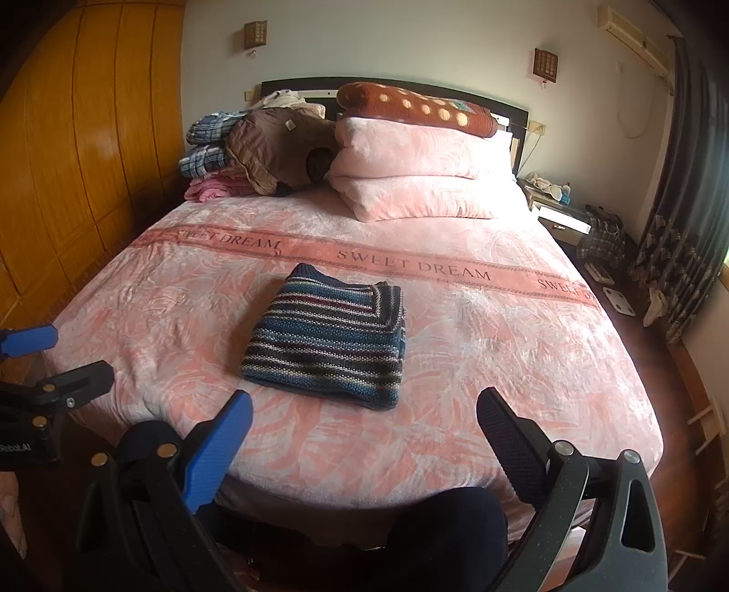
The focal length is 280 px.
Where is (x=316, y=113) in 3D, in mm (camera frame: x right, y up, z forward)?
(-270, 1114, 1276)

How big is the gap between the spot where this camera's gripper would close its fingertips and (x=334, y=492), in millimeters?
282

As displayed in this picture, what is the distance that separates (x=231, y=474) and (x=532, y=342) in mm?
632

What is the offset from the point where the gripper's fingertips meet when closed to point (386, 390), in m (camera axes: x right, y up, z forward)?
(0.030, -0.077, 0.252)

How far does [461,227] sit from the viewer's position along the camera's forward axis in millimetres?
929

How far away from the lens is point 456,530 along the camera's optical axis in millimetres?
238

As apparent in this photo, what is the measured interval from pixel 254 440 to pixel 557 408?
523 millimetres

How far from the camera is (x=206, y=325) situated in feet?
1.655

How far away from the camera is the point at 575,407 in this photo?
408mm

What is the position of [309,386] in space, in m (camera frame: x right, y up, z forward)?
(-0.082, -0.112, 0.398)

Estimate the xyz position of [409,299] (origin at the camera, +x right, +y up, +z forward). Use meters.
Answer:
(0.101, 0.024, 0.615)

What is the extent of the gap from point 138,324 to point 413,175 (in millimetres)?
912

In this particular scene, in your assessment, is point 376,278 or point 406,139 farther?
point 406,139

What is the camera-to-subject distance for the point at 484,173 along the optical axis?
913 mm

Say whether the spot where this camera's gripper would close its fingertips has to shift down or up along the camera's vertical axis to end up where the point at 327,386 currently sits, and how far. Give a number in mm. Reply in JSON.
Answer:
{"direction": "down", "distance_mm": 74}

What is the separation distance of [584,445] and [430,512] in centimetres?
32.7

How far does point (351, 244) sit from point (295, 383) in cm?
47.9

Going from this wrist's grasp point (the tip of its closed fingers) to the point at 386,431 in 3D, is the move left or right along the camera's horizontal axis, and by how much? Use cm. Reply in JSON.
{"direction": "right", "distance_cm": 3.1}

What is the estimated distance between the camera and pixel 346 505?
12.50 inches

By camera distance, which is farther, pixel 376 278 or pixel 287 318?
pixel 376 278

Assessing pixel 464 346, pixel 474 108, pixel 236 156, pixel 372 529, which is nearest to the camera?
pixel 372 529

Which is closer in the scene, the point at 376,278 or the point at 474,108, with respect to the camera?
the point at 376,278

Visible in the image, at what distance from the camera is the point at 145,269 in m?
0.632

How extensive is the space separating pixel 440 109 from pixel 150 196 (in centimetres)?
216.4

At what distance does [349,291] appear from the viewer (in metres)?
0.527

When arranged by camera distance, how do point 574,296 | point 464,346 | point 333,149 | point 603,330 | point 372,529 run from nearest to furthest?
point 372,529 → point 464,346 → point 603,330 → point 574,296 → point 333,149

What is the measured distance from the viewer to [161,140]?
4.991 feet
